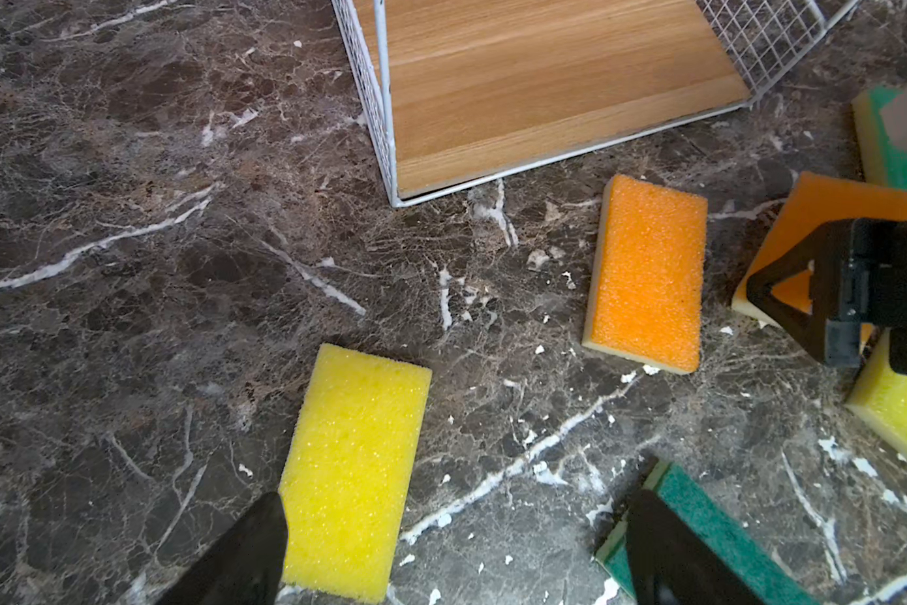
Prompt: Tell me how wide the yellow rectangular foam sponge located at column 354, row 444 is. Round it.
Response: 0.07m

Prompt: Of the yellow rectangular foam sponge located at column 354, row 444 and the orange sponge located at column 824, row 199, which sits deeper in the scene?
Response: The orange sponge

